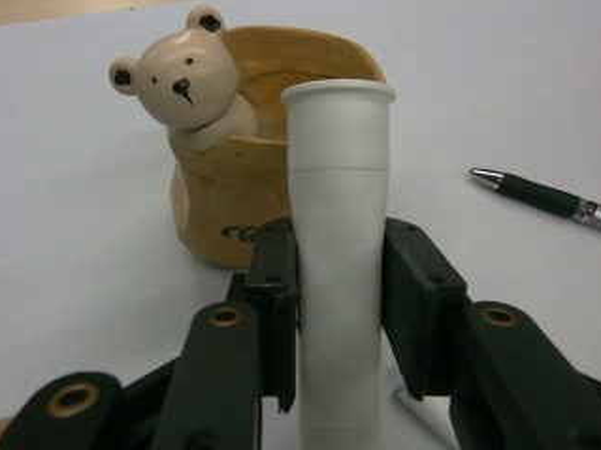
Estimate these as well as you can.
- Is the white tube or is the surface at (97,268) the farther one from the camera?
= surface at (97,268)
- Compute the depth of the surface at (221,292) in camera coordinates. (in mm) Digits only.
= 180
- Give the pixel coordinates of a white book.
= not visible
